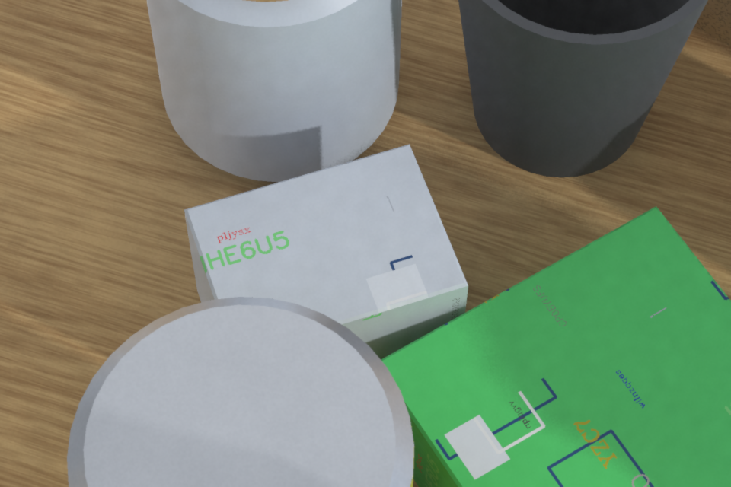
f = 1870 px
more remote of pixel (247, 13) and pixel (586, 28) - Pixel (586, 28).
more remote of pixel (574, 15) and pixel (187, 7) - Pixel (574, 15).
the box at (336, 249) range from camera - 19 inches.
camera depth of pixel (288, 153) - 21 inches.
